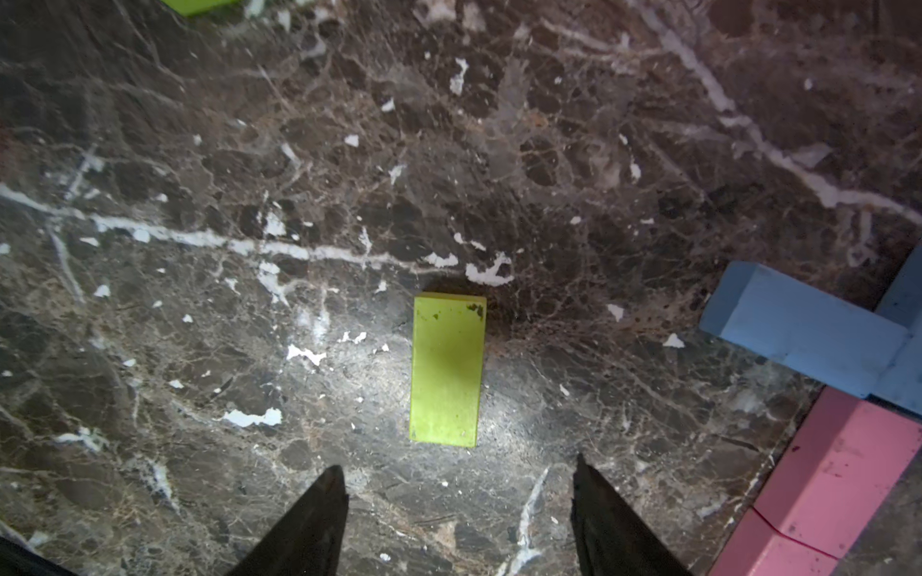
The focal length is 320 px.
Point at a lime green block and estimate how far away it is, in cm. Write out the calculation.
Pixel: (447, 368)
Endpoints: (442, 444), (451, 294)
Apparent size = √((451 - 442)² + (444 - 294)²) = 150 px
True size ≈ 6.0 cm
Depth = focal length × true size / apparent size = 320 × 6.0 / 150 = 12.8 cm
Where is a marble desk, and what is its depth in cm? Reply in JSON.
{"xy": [199, 150], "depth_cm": 14.4}
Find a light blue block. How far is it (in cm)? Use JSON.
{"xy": [798, 335], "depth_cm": 12.2}
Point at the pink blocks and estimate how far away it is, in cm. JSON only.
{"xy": [838, 463], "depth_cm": 12.9}
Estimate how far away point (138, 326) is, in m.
0.16
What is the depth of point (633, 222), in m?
0.13
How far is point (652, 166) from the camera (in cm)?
13.0
